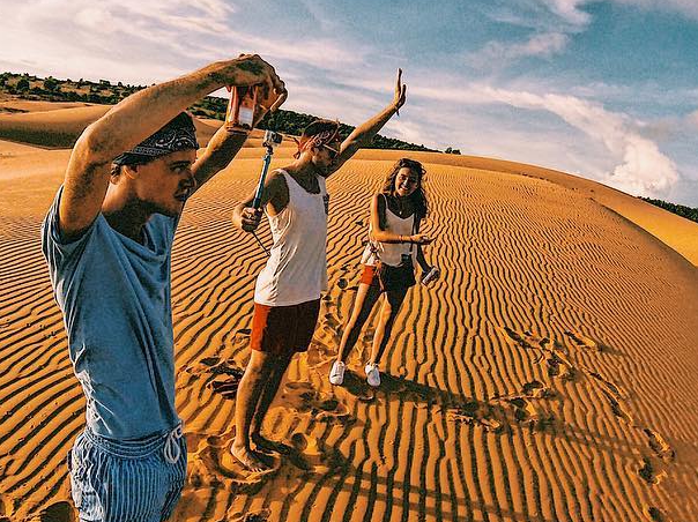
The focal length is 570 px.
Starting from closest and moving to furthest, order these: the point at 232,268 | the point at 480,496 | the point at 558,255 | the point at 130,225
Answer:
the point at 130,225 < the point at 480,496 < the point at 232,268 < the point at 558,255

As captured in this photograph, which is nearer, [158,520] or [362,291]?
[158,520]

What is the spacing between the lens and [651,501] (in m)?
4.97

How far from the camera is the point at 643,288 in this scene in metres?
11.9

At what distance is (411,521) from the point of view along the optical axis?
4.07 m

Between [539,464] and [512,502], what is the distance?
2.32ft

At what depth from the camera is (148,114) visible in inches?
56.3

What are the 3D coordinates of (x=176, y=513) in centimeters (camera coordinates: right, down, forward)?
(-112, 167, 387)

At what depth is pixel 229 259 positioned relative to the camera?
30.0 feet

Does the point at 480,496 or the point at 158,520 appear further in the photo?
the point at 480,496

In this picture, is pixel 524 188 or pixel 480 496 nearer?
pixel 480 496

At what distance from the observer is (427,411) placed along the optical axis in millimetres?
5489

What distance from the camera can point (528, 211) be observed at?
16439 mm

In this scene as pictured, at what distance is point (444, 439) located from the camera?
5.07m

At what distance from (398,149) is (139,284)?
3996 centimetres

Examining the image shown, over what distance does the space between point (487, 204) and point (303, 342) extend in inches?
520

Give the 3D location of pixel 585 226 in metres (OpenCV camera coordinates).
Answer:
(6.97, -1.00, 16.12)

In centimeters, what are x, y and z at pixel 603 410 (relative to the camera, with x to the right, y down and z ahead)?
(296, 173, 634)

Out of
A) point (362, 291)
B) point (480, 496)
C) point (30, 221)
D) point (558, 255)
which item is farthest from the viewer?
point (558, 255)

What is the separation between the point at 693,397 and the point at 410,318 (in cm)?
406

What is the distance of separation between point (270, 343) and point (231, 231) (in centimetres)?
705

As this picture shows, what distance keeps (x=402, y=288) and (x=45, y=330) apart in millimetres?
3872

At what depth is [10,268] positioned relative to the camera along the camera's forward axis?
26.1ft
